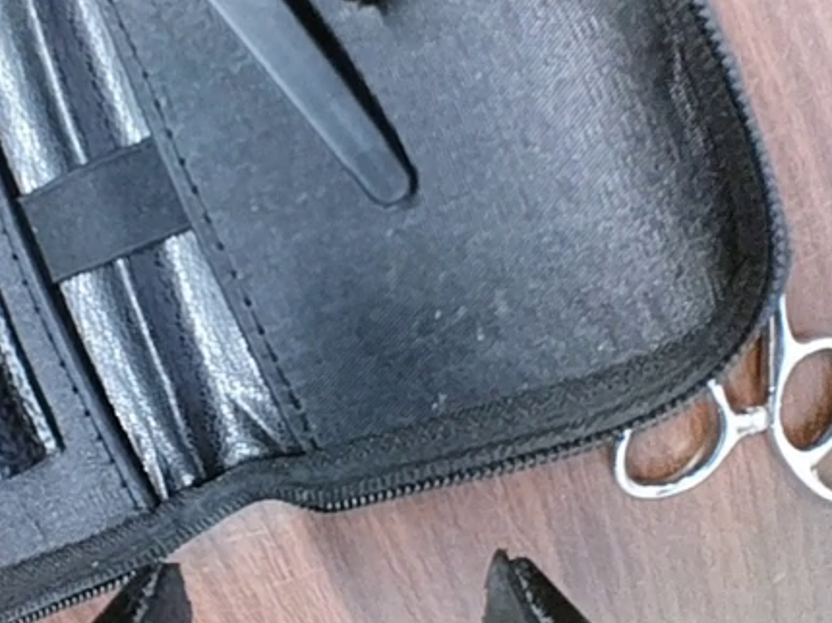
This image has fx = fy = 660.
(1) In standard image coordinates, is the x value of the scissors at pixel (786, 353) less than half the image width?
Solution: no
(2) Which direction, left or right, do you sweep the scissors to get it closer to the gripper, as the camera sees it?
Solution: left
